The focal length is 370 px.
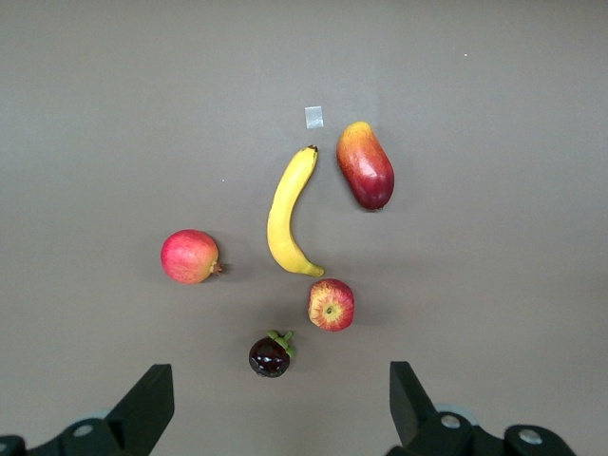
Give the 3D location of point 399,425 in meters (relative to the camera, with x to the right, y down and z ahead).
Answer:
(0.034, 0.070, 0.133)

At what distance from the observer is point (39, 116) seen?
544mm

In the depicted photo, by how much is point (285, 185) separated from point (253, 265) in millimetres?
139

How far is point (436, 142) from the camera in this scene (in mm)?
530

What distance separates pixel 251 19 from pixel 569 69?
45.2 centimetres

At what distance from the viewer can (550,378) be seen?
0.57 m

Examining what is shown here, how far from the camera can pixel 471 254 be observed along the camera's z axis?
55.1cm

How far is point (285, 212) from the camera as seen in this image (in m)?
0.51

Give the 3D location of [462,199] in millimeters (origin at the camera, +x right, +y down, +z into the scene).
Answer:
(228, -47, 540)

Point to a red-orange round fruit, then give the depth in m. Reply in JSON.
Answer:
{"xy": [189, 256], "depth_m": 0.494}

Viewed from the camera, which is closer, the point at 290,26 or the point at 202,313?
the point at 290,26

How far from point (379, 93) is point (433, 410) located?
0.48 meters

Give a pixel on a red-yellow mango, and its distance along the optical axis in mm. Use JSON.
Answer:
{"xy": [367, 164], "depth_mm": 484}

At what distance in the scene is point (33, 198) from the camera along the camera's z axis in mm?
562

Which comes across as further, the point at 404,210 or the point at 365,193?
the point at 404,210

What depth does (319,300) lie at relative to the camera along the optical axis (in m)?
0.51

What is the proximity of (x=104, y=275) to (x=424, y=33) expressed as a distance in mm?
596

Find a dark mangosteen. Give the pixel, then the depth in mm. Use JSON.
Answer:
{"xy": [272, 355], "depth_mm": 533}

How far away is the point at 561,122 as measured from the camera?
1.707 ft

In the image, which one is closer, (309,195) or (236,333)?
(309,195)
